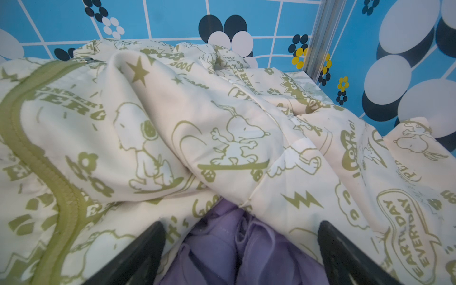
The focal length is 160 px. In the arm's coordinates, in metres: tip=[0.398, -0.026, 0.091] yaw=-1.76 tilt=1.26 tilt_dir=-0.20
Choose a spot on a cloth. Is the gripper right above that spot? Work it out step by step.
Cloth: pixel (231, 250)
Spot straight below the gripper: (238, 239)
Offset right in the image: about -0.004 m
Offset up in the image: about -0.006 m
Image right, in the arm's axes = (cos(yaw), sin(yaw)) = (cos(-1.76), sin(-1.76)) = (-0.188, -0.982)
Image up, in the arm's axes = (-sin(yaw), cos(yaw)) = (0.982, -0.188)
Move = offset right * image right + offset up * image up = -0.004 * (-0.188, -0.982) + (-0.006) * (0.982, -0.188) = (-0.005, 0.005) m
New position = tip + move = (0.398, -0.026) + (-0.005, 0.005) = (0.393, -0.021) m
Distance to move = sqrt((-0.005)^2 + 0.005^2) = 0.007 m
Lined up (within 0.02 m)? 0.007 < 0.02, so yes
